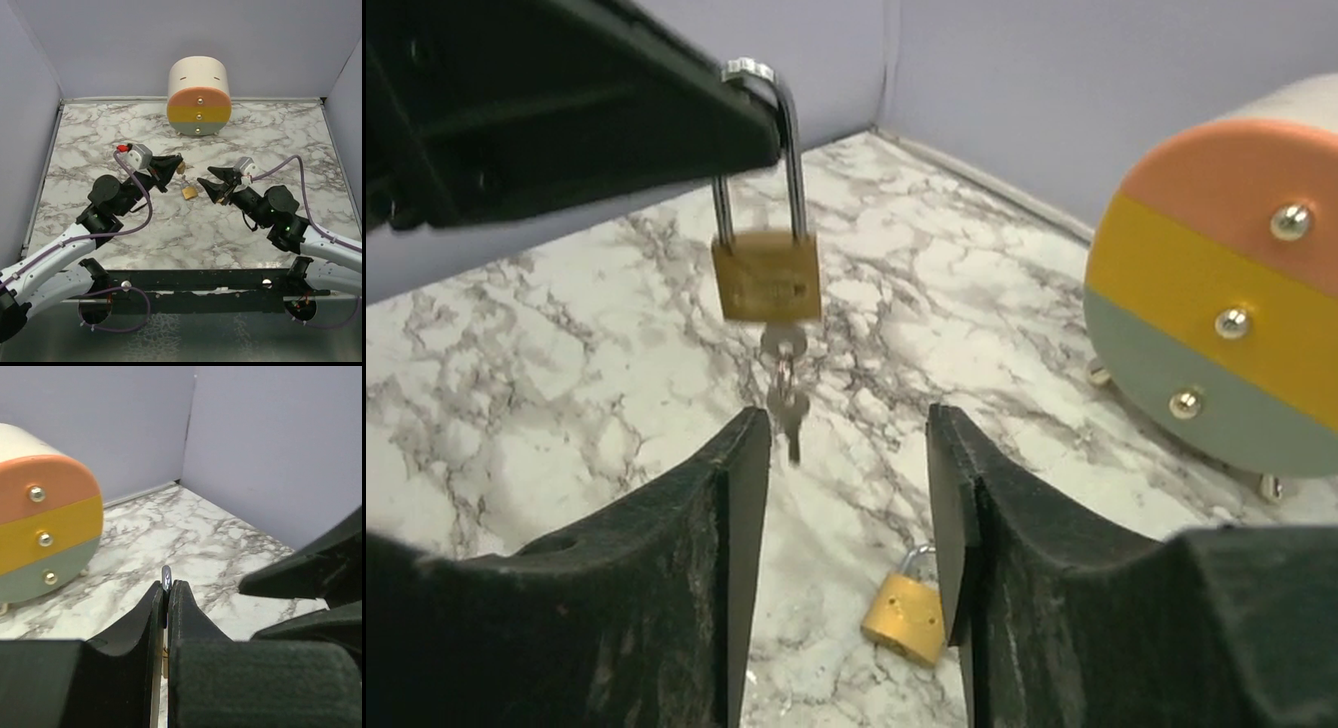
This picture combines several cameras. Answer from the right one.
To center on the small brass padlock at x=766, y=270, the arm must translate left.
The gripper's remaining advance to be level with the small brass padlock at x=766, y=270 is 5 centimeters.
